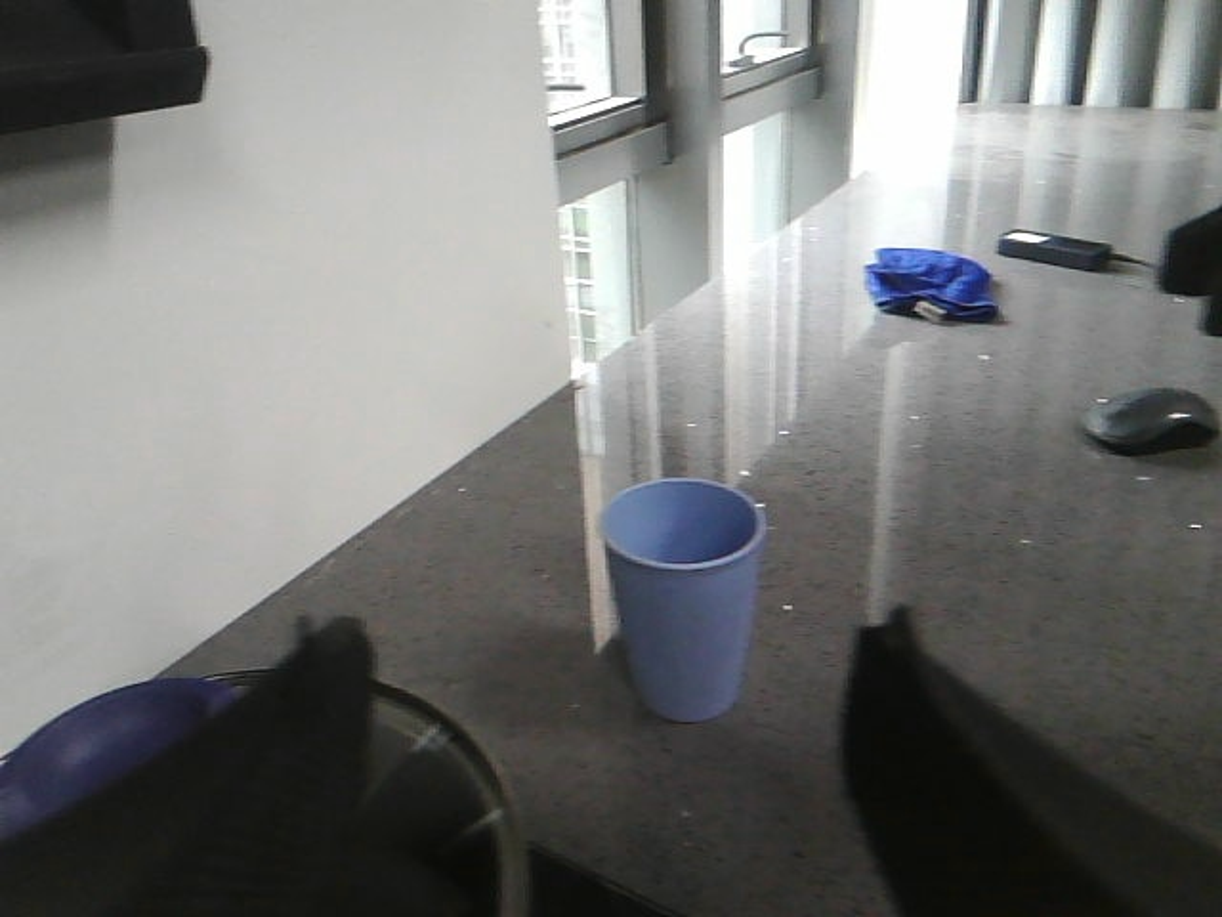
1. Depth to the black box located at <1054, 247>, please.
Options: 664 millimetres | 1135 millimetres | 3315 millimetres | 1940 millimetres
1135 millimetres
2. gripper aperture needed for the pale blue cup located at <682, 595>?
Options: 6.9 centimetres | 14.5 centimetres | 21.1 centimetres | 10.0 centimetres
6.9 centimetres
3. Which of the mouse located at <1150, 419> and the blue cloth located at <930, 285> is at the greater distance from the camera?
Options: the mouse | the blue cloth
the blue cloth
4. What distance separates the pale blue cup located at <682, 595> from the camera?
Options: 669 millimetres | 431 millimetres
431 millimetres
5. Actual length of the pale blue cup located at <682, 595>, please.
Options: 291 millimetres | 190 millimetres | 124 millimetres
124 millimetres
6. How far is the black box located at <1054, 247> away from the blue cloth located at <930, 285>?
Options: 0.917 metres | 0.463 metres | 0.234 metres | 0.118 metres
0.234 metres
